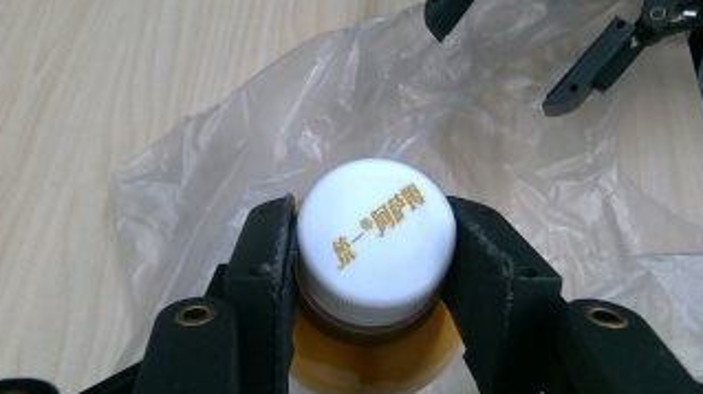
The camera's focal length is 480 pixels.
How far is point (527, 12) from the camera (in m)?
0.306
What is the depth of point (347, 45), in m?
0.277
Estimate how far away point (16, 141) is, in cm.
29.1
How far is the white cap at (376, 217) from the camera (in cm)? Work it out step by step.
Actual span ≈ 3.2 cm
Endpoints: (376, 159), (376, 326)
Apparent span = 326 − 159 = 167 px
Depth = focal length × actual span ÷ apparent span = 480 × 3.2 ÷ 167 = 9.2 cm
